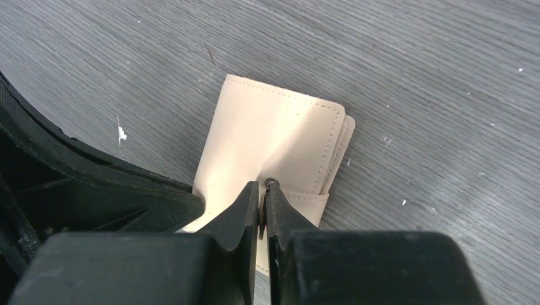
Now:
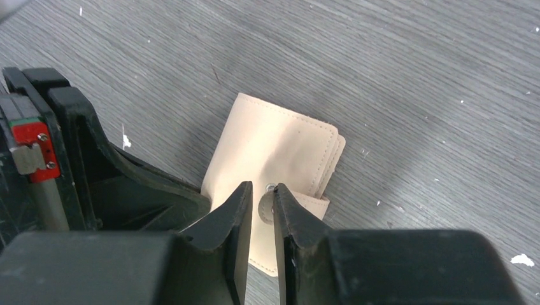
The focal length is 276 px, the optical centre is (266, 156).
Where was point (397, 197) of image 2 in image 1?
[429, 196]
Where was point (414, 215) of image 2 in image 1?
[450, 217]
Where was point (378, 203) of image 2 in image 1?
[404, 202]
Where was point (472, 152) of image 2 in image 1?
[534, 137]
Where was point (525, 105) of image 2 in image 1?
out of view
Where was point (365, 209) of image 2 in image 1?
[388, 209]
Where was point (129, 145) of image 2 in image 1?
[125, 137]
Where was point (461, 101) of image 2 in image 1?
[520, 70]
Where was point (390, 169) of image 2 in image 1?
[419, 161]
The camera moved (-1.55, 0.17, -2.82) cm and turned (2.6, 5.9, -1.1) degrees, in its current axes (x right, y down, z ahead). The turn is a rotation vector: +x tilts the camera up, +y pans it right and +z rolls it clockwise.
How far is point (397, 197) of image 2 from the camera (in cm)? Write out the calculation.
In image 1: (429, 196)
Lens distortion: small
Corrected for the turn = (429, 196) rotated by (-2.6, -5.9, 1.1) degrees = (393, 209)
Parallax in y = 209 - 197 = 12 px
Pixels from centre = 209 - 156 = 53 px
Depth = (focal length * move down - pixels from centre * move ahead) / parallax = (276 * 0.17 - 53 * (-2.82)) / 12 = (46.92 - (-149.46)) / 12 = 196.38 / 12 = 16.4 cm
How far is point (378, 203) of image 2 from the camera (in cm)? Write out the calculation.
In image 1: (404, 202)
Lens distortion: small
Corrected for the turn = (404, 202) rotated by (-2.6, -5.9, 1.1) degrees = (370, 215)
Parallax in y = 215 - 203 = 12 px
Pixels from centre = 215 - 156 = 59 px
Depth = (focal length * move down - pixels from centre * move ahead) / parallax = (276 * 0.17 - 59 * (-2.82)) / 12 = (46.92 - (-166.38)) / 12 = 213.3 / 12 = 17.8 cm
